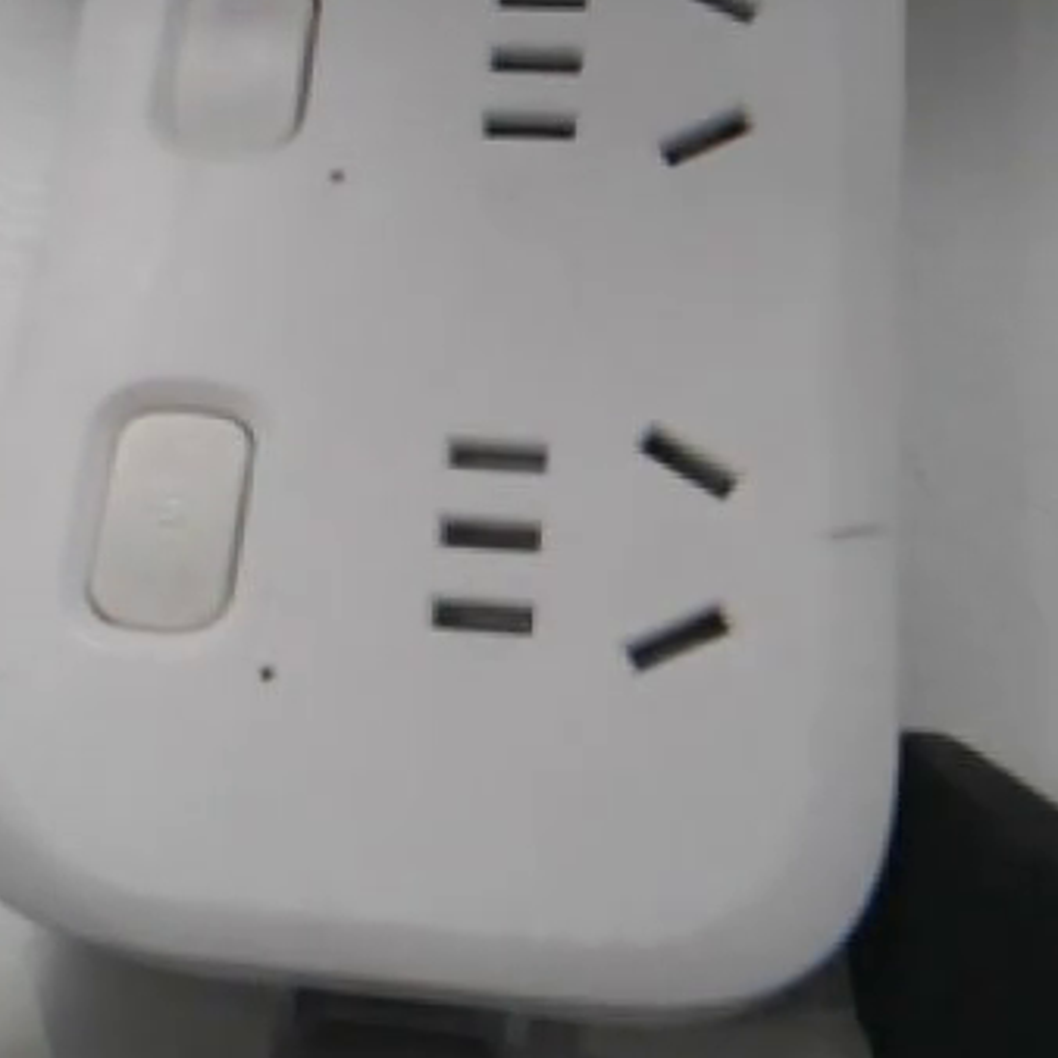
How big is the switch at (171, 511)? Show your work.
Real span ~ 1.7 cm
Endpoints: (152, 631), (188, 415)
Span in the image = sqrt((188 - 152)**2 + (631 - 415)**2) = 219 px
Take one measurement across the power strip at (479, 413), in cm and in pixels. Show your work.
Real span ~ 6.9 cm
Endpoints: (10, 409), (890, 417)
Span in the image = sqrt((890 - 10)**2 + (417 - 409)**2) = 880 px
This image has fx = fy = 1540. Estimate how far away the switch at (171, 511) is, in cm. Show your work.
Distance = focal length * real span / span in the image = 1540 * 1.7 / 219 = 12.0 cm
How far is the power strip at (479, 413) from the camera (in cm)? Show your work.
Distance = focal length * real span / span in the image = 1540 * 6.9 / 880 = 12.1 cm
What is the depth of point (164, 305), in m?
0.12
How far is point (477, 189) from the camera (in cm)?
12.5
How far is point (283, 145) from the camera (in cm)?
12.9
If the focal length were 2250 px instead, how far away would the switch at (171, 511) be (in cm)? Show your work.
Distance = focal length * real span / span in the image = 2250 * 1.7 / 219 = 17.5 cm
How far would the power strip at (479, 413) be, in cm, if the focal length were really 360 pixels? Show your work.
Distance = focal length * real span / span in the image = 360 * 6.9 / 880 = 2.8 cm
